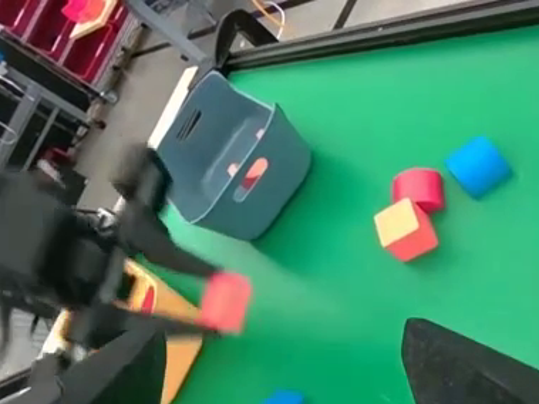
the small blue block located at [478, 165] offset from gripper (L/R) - Right by 15.3 cm.
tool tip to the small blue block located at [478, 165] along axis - 21.7 cm.
